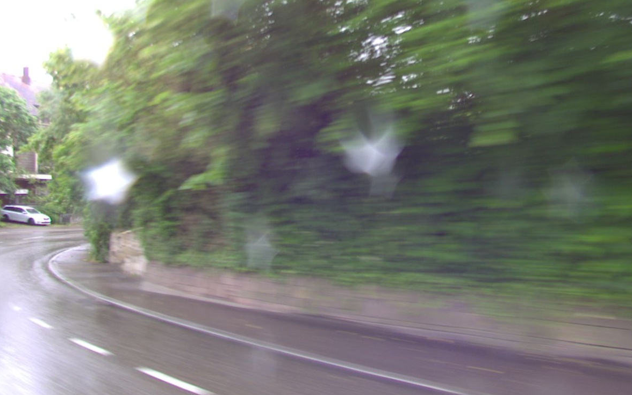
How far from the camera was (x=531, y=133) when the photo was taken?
5.41 metres

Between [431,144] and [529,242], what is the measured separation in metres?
1.53

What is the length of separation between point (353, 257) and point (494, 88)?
303 centimetres

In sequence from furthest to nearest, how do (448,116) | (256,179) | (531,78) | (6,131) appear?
(6,131) → (256,179) → (448,116) → (531,78)

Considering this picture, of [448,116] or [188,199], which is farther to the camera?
[188,199]

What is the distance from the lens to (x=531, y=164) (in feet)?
18.5

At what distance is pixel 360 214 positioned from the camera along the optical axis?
291 inches

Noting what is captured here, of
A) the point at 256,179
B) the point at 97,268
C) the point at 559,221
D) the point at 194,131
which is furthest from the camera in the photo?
the point at 97,268

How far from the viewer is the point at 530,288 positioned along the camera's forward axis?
19.2ft

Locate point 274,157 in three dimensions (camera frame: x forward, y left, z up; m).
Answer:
(8.35, 0.64, 0.59)

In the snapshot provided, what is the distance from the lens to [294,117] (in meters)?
7.24

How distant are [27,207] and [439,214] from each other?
49.5 m

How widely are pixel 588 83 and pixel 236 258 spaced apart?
20.8 ft

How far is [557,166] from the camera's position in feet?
18.4

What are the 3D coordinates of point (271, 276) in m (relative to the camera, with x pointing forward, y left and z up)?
(8.79, 0.73, -1.27)

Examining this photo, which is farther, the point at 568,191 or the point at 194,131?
the point at 194,131

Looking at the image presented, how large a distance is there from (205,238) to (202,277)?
83 cm

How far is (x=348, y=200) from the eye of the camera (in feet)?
24.6

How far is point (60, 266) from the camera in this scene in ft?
56.1

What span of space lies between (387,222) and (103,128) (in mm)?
7925

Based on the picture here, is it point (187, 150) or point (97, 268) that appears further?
point (97, 268)

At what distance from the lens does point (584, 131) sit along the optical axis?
5.27 metres

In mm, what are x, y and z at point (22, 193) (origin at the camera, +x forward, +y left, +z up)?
(49071, 27076, 330)
